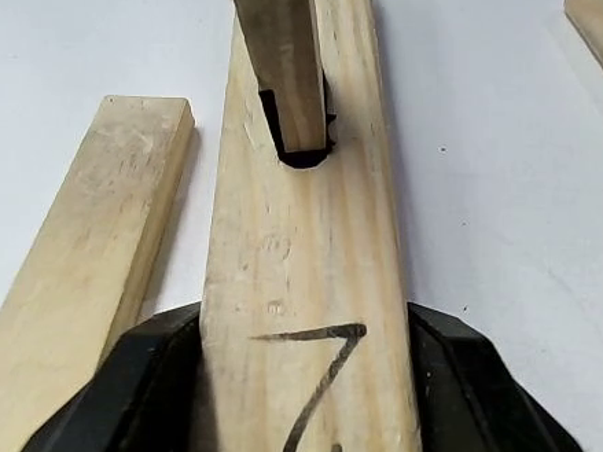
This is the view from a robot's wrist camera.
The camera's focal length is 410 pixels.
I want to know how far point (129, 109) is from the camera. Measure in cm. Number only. 13.0
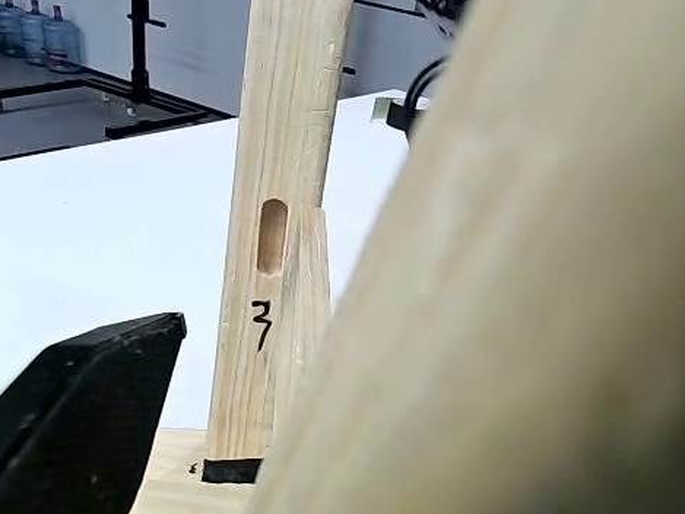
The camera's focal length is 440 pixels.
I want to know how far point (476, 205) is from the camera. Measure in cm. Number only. 6.3
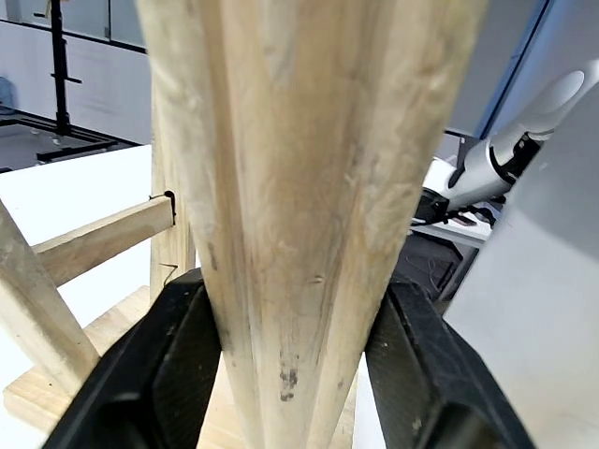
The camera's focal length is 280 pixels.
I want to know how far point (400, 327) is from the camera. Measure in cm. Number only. 6.2
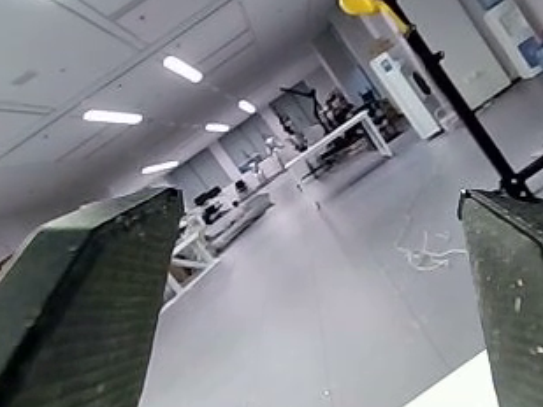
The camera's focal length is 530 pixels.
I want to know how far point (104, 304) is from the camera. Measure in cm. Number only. 7.3
